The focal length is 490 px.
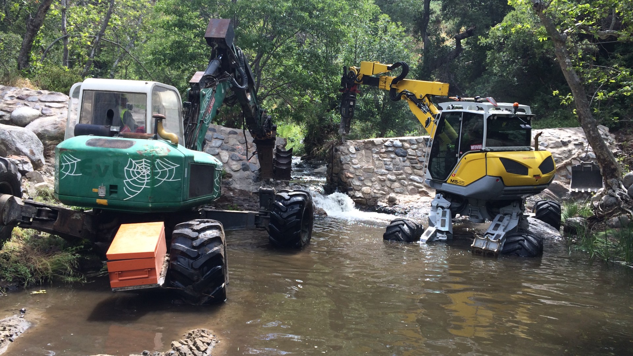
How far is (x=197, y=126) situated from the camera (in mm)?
7699

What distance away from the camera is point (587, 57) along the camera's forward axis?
14086mm

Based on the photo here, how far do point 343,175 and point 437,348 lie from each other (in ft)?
33.6

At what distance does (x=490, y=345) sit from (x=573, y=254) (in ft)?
18.5

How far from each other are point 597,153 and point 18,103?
1389cm

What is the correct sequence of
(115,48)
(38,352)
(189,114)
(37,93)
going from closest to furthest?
(38,352)
(189,114)
(37,93)
(115,48)

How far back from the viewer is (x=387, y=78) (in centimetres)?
1194

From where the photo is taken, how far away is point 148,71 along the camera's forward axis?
18.7 metres

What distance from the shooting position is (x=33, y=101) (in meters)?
12.6

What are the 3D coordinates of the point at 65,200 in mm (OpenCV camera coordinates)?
(-2787, 247, 5457)

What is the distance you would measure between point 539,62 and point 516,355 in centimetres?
1863

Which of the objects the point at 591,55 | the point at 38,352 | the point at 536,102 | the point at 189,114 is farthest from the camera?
the point at 536,102

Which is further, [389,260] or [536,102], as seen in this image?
[536,102]

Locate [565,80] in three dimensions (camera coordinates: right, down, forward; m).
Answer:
(10.30, -4.05, 20.36)

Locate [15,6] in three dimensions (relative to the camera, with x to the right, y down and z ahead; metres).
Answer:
(-8.39, -4.78, 13.69)

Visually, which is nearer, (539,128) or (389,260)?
(389,260)

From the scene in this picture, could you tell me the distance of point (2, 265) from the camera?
18.7ft

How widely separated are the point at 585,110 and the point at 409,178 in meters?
5.35

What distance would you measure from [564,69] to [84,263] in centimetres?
1024

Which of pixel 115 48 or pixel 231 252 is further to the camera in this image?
pixel 115 48

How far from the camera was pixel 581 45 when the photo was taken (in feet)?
39.9

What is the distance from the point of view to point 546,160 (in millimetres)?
9430

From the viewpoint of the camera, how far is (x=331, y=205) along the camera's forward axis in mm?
13508
